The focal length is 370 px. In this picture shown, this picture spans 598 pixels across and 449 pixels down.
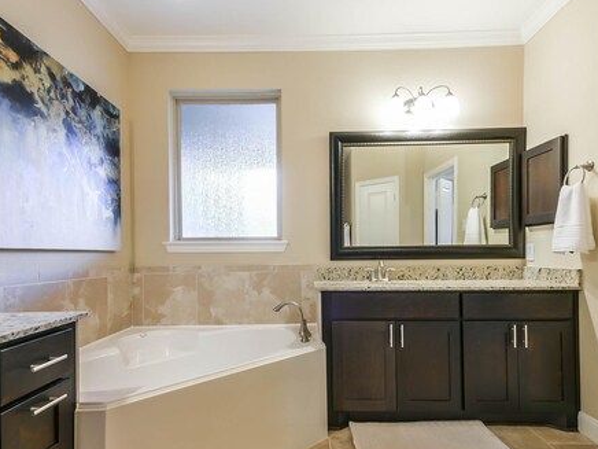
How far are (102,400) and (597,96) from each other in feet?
9.03

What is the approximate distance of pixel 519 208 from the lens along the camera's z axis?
2.63 meters

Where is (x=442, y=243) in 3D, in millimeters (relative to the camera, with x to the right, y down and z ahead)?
(1023, 146, 2647)

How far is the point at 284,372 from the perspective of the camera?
188 cm

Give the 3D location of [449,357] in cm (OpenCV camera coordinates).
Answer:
(89, 79, 214)

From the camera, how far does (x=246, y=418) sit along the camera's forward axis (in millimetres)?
1709

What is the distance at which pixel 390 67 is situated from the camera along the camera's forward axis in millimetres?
2756

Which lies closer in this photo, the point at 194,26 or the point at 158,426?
the point at 158,426

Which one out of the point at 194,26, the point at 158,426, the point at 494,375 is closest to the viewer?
the point at 158,426

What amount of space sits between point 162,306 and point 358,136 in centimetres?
185

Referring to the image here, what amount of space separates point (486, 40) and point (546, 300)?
5.99 feet

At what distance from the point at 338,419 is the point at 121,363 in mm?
1305

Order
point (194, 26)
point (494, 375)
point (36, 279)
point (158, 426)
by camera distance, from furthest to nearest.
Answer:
point (194, 26), point (494, 375), point (36, 279), point (158, 426)

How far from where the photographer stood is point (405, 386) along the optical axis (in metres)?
2.14

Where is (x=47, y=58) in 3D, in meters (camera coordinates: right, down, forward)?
(-1.19, -0.78, 1.85)

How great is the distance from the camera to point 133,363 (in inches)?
87.6

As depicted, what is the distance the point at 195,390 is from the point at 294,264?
1.27 meters

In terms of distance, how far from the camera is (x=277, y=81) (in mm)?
2773

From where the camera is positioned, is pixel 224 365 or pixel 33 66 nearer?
pixel 33 66

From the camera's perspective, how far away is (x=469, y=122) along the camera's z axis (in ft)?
8.96

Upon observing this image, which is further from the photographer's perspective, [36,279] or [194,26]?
[194,26]

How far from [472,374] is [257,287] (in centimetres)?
149

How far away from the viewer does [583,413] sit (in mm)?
2043
